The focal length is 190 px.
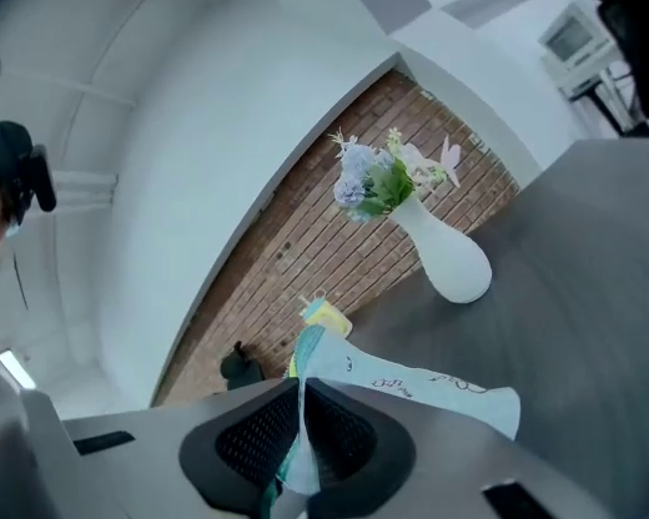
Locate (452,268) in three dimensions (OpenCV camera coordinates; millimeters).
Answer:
(202, 10, 272)

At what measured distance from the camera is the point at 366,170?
0.228 m

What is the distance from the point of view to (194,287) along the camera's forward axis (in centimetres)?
95.6

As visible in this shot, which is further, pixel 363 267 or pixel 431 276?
pixel 363 267

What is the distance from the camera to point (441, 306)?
0.340m

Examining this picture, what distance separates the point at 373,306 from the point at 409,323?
268 millimetres

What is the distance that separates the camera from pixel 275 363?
3.483 ft

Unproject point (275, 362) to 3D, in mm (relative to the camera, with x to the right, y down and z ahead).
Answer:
(-309, 655, 1061)

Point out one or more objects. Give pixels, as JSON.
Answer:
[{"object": "pouch", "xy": [422, 392]}]

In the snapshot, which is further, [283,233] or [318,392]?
[283,233]

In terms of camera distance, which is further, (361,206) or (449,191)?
(449,191)

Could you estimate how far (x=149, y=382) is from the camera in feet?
4.308

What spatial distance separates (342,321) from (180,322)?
3.792 ft

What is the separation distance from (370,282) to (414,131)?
0.749 meters

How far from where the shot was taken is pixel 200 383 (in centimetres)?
126.8

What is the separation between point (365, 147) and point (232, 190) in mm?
807

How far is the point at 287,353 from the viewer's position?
3.387ft

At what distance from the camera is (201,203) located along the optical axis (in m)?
0.876
